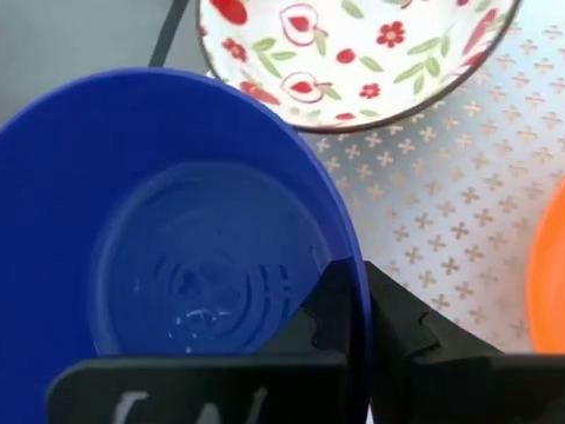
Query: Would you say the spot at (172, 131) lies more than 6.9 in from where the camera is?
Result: no
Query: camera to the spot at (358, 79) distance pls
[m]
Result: 0.176
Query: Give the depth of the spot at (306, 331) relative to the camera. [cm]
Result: 6.6
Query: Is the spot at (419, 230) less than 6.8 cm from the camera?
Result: no
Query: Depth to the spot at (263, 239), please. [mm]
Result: 137
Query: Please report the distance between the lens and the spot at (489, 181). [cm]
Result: 15.0
